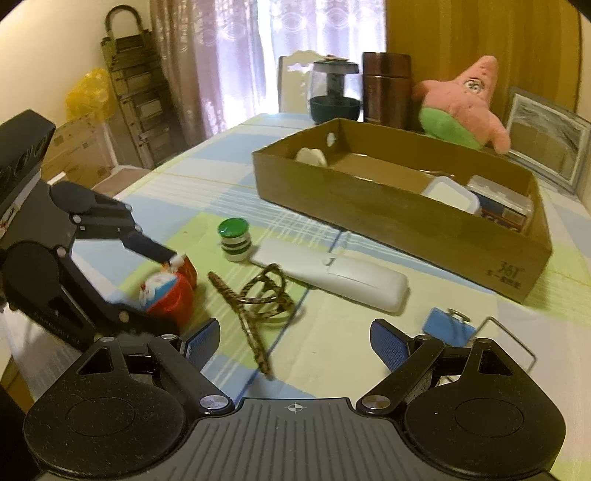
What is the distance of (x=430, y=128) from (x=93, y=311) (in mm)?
604

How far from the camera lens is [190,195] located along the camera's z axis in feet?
1.233

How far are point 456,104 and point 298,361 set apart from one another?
0.514 m

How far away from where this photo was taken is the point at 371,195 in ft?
0.801

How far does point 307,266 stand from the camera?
0.776 ft

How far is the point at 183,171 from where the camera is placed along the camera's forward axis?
0.443m

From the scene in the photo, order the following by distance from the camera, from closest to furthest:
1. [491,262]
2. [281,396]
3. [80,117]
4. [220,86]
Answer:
[281,396]
[491,262]
[80,117]
[220,86]

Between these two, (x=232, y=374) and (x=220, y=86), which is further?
(x=220, y=86)

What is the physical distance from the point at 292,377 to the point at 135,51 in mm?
2404

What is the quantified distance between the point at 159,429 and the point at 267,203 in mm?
318

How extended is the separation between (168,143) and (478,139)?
225.1 centimetres

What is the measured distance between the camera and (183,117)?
1883mm

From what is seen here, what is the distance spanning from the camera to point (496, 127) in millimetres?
386

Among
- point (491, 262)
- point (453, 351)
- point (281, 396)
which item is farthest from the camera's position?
point (491, 262)

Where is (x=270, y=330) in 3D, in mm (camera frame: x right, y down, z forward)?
(-18, 56, 205)

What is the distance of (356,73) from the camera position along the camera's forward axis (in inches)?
19.56

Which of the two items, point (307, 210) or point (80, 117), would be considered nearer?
point (307, 210)

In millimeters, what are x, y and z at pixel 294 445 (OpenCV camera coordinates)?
(0, 37, 45)

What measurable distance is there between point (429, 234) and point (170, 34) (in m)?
2.280

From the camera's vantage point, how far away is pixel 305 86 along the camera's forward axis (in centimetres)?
116.8

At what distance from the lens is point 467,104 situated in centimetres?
38.9

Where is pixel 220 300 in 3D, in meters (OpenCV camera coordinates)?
(-0.063, 0.038, 0.229)
